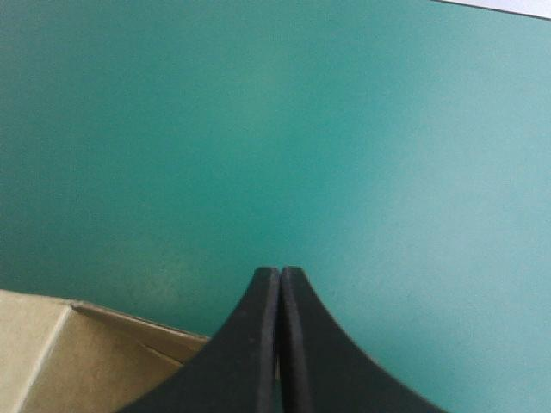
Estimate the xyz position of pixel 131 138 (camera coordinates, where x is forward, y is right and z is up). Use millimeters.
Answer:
(374, -125, 42)

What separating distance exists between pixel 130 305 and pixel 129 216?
0.235 feet

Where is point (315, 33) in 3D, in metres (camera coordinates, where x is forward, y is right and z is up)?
(0.367, 0.035, 0.131)

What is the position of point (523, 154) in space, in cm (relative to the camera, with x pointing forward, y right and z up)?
(28.4, 16.4, 2.1)

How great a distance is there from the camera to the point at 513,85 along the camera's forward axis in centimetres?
30.1

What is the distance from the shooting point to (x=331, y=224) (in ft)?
1.022

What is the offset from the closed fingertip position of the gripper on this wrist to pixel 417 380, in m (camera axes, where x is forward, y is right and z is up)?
(0.141, 0.086, -0.087)

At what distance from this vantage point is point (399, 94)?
1.075 feet

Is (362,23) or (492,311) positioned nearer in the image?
(492,311)

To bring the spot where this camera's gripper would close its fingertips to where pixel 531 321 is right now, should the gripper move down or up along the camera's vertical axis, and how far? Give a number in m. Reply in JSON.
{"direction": "down", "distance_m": 0.047}

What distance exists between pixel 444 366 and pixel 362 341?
0.166 feet

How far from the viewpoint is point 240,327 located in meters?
0.086

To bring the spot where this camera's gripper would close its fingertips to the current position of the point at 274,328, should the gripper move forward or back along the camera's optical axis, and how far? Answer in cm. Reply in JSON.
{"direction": "back", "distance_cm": 3.3}

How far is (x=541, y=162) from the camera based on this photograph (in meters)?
0.278

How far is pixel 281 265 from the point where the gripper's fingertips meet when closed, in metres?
0.192

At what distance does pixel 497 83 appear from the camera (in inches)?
12.01

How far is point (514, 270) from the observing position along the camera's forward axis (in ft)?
0.866

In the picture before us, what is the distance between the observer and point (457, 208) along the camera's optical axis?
288 mm

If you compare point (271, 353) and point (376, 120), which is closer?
point (271, 353)

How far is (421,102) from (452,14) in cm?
7.9

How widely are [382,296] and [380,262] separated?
2.2 centimetres

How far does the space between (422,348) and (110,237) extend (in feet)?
0.776

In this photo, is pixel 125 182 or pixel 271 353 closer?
pixel 271 353

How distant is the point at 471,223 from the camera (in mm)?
281

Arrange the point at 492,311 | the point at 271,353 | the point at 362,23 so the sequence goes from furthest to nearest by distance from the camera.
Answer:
the point at 362,23 → the point at 492,311 → the point at 271,353

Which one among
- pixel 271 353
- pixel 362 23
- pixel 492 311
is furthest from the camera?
pixel 362 23

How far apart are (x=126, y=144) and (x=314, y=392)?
34.3 cm
